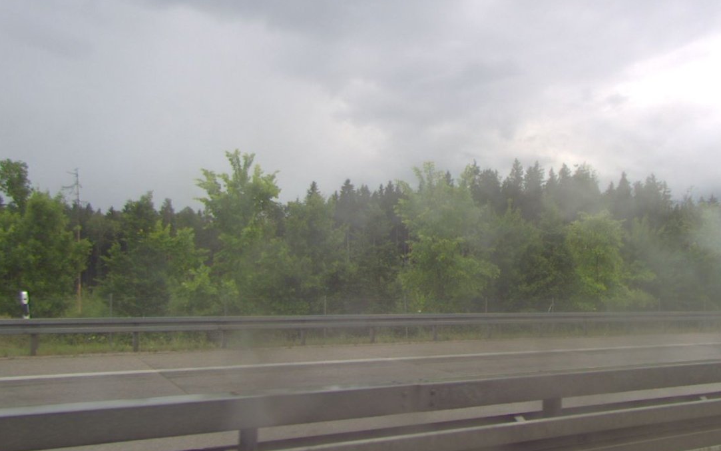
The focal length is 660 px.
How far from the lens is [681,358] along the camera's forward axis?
15.0 ft

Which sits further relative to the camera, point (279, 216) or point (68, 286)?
point (279, 216)

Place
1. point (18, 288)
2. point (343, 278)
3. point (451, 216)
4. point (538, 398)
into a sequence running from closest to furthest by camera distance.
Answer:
point (538, 398)
point (18, 288)
point (343, 278)
point (451, 216)

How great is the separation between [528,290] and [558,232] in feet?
8.50

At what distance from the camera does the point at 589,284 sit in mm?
25189

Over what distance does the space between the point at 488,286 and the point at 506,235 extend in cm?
192

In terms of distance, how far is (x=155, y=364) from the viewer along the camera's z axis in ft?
39.2

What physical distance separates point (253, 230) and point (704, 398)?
16149mm

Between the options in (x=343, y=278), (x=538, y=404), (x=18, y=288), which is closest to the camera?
(x=538, y=404)

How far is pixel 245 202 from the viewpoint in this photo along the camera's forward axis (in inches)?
779

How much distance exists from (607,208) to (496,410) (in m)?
23.0

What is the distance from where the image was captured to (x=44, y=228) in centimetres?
1733

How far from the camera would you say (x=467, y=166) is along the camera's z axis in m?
22.9

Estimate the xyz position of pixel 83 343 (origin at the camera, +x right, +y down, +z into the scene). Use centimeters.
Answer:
(-641, 264, 1546)

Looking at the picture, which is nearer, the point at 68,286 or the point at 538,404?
the point at 538,404

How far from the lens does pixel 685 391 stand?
5.19 metres

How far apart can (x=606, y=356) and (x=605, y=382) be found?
172mm

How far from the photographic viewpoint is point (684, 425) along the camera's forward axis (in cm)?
416

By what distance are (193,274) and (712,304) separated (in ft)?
76.1

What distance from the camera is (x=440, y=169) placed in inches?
863

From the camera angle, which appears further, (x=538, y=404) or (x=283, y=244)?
(x=283, y=244)

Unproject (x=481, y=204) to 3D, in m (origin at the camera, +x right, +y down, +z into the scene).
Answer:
(4.44, -0.75, 23.80)

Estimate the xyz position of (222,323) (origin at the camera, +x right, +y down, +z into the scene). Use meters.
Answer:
(-3.26, 2.24, 15.62)
